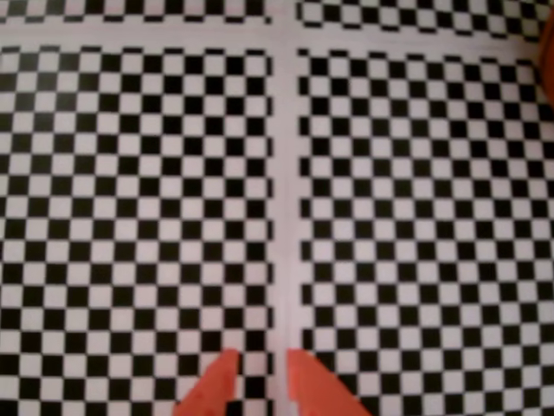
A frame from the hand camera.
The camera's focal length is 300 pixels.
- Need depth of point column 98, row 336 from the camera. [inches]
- 3.4 inches
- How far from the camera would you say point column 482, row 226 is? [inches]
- 3.9 inches
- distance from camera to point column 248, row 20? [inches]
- 3.8 inches
